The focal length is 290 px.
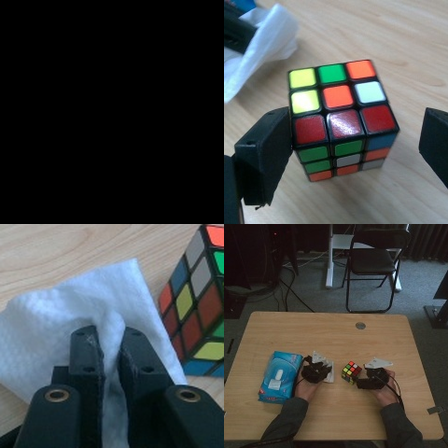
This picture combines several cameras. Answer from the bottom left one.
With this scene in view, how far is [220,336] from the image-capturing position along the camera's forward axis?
0.132m

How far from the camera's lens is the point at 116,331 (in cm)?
8.8

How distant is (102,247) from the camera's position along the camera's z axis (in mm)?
208

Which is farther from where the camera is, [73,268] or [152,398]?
[73,268]

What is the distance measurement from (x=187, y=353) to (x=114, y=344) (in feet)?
0.225

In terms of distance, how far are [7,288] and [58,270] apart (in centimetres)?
3.6

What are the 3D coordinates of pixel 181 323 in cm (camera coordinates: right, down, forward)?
(3.5, -0.6, 15.5)

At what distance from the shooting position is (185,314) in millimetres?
151

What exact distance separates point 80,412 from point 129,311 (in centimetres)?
3.3

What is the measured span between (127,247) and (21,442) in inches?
7.26

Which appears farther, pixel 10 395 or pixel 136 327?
pixel 10 395

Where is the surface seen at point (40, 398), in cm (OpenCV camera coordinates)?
(-1.7, 1.5, 6.7)

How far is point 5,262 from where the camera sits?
0.589 ft

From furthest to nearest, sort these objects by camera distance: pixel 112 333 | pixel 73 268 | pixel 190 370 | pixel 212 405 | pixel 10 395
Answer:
1. pixel 73 268
2. pixel 190 370
3. pixel 10 395
4. pixel 112 333
5. pixel 212 405

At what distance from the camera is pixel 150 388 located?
0.075 metres

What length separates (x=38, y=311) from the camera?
3.75 inches

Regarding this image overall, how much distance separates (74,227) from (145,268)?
0.062 meters

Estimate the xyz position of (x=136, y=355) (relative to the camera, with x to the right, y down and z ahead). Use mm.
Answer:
(6, 5, 81)

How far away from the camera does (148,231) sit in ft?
0.755

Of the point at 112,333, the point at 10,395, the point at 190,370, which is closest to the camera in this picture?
the point at 112,333

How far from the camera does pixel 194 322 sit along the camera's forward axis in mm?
141

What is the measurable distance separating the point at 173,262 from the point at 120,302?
5.73 inches

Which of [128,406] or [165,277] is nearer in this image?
[128,406]
